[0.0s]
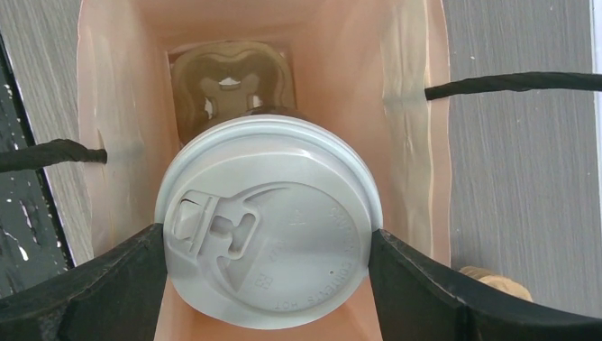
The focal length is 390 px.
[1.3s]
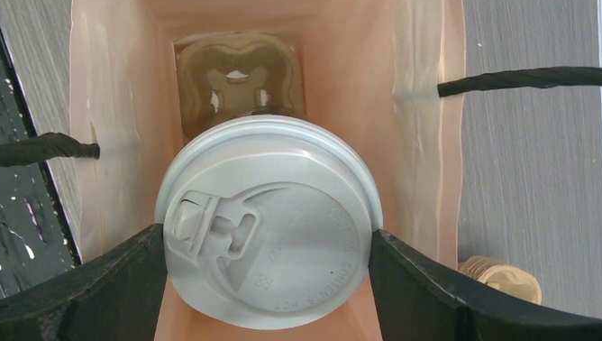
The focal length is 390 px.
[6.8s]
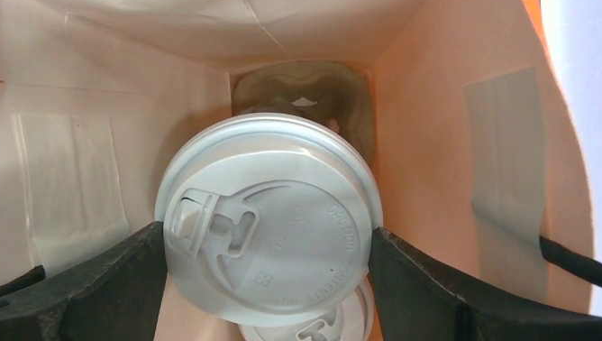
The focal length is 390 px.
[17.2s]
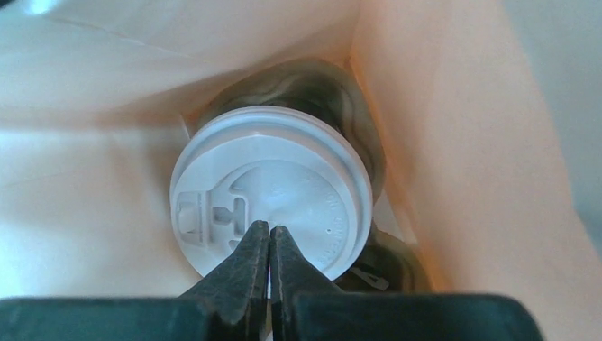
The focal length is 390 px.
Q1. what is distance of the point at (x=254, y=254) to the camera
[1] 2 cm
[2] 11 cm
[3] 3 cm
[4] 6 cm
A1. 2

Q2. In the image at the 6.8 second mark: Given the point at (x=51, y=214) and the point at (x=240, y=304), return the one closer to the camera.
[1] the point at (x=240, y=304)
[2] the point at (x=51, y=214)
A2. 2

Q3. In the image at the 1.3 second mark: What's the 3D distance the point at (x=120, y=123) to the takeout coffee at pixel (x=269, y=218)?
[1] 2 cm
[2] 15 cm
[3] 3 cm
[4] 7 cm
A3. 4

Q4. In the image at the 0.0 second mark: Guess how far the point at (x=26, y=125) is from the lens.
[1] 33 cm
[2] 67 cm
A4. 1

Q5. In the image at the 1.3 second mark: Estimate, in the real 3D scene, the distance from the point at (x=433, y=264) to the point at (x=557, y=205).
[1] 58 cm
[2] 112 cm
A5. 1

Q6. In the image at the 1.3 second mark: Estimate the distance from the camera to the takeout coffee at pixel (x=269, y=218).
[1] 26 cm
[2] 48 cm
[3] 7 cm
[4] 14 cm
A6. 4

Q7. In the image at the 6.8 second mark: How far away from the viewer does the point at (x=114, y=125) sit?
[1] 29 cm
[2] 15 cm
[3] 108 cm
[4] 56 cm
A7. 2

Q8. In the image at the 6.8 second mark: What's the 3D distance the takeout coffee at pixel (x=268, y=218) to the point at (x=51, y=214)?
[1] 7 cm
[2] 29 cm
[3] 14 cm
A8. 1

